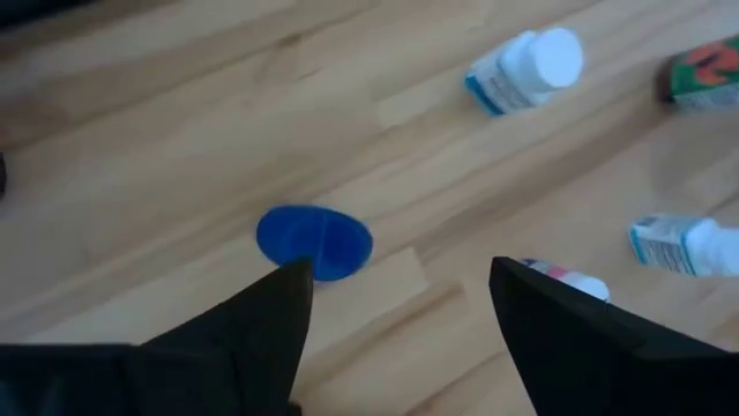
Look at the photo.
- Is the tool tip closer to the white bottle located at (681, 243) or the white cap located at (552, 56)?
- The white cap.
- Would a move to the left bring the gripper in line with the small bottle located at (699, 74)? Reply YES or NO.
- NO.
- Need the vertical delta between the gripper's pointing axis and the small bottle located at (699, 74) in tool coordinates.
- 57mm up.
- From this vantage point, how far off is the small bottle located at (699, 74)?
- About 342mm.
